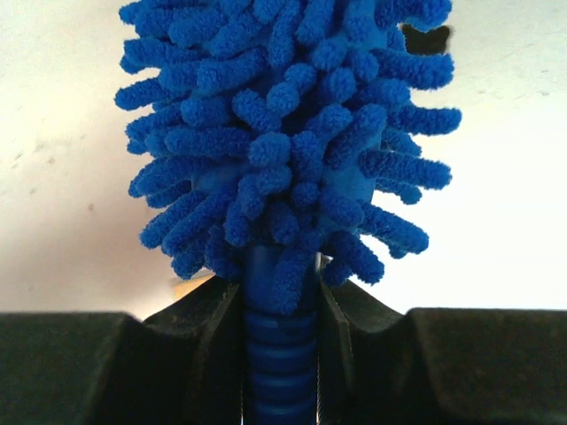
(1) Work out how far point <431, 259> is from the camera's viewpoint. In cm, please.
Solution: approximately 30.0 centimeters
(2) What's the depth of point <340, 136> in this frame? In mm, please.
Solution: approximately 96 millimeters
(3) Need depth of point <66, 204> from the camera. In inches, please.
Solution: approximately 13.1 inches
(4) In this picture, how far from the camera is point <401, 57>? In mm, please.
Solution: approximately 95 millimeters
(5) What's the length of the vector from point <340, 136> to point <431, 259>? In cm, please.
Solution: approximately 24.1 centimeters
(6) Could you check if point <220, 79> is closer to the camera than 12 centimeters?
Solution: yes
